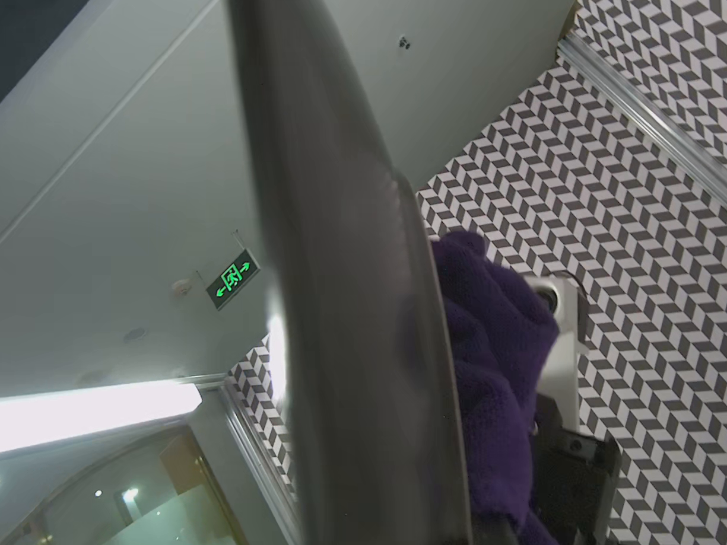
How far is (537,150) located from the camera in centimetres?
74.1

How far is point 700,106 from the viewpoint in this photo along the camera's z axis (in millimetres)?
570

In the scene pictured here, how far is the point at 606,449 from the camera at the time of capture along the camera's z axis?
191mm

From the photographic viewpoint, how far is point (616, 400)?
642 millimetres

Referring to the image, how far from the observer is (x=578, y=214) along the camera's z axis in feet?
2.303

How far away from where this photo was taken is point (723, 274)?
1.999 ft

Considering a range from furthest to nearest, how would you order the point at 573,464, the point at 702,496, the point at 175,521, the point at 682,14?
the point at 702,496
the point at 682,14
the point at 573,464
the point at 175,521

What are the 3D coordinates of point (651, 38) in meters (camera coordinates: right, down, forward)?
(0.441, -0.334, 0.565)

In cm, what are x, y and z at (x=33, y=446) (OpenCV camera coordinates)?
(-47.4, 23.5, 62.5)

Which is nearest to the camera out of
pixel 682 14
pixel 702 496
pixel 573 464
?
pixel 573 464

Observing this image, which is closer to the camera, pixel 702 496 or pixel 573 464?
pixel 573 464

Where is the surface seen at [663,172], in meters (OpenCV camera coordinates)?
(0.535, -0.165, 0.660)

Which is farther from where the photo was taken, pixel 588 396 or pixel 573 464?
pixel 588 396

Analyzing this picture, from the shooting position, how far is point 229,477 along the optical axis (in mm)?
1790

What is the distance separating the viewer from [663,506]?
1.954 feet

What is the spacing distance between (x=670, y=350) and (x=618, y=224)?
215mm

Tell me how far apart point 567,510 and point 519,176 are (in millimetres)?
756

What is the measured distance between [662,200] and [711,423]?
0.348m

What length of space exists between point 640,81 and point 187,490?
84.4 cm

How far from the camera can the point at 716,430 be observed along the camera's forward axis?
0.585m

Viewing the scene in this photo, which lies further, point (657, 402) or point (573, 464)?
point (657, 402)

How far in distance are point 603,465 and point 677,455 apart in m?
0.594

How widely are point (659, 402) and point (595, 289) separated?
19.6cm
